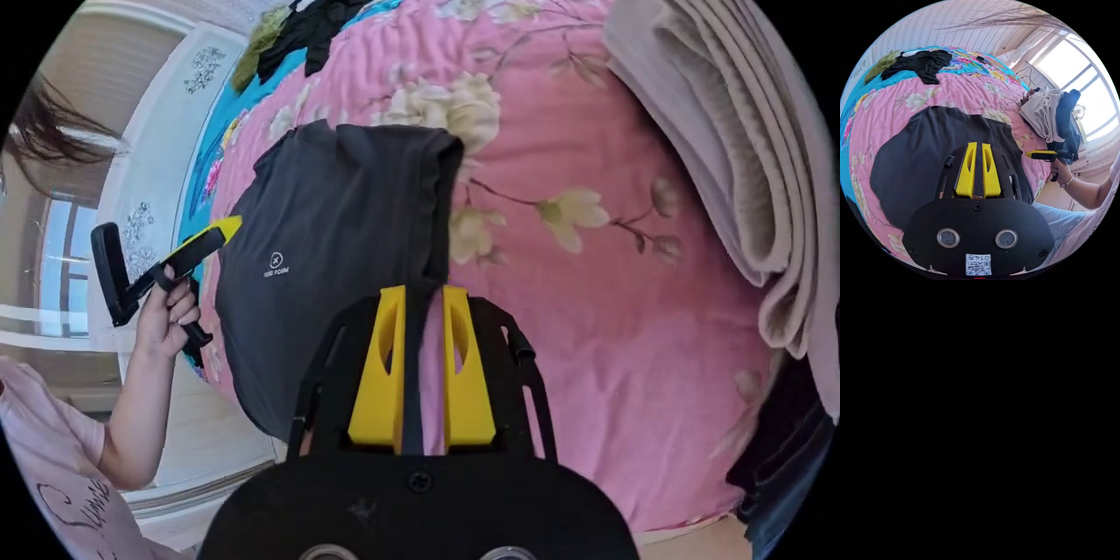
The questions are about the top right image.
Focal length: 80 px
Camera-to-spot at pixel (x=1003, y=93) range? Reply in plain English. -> Depth: 0.464 m.
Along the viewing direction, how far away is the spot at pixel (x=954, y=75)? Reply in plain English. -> 0.366 m from the camera.
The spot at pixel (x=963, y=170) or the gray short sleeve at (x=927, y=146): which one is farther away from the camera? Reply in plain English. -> I'd go with the gray short sleeve at (x=927, y=146).
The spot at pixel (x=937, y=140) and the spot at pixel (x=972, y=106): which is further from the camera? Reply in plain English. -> The spot at pixel (x=972, y=106) is farther.
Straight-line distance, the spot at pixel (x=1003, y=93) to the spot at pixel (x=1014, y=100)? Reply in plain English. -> Best guess: 0.092 m.
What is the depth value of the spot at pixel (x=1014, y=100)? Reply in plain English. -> It's 0.495 m away.
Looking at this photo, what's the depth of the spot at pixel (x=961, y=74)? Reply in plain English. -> About 0.409 m.
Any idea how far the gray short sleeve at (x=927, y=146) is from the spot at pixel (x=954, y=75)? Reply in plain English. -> Estimated: 0.430 m.
